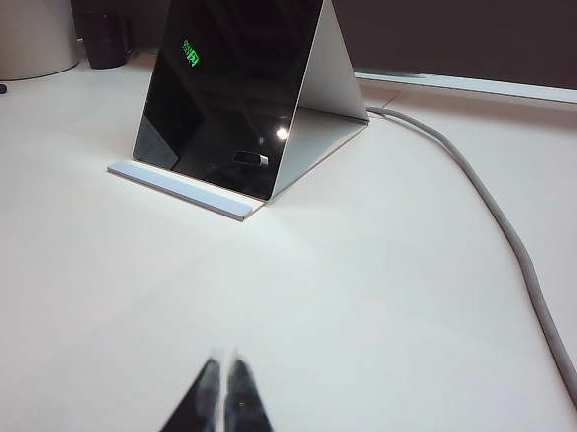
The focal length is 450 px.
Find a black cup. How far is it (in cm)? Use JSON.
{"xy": [107, 32], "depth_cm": 88.6}
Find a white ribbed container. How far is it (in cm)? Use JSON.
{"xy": [8, 2], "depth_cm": 79.4}
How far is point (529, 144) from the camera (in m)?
0.51
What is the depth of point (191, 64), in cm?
49.3
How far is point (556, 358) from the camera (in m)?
0.27
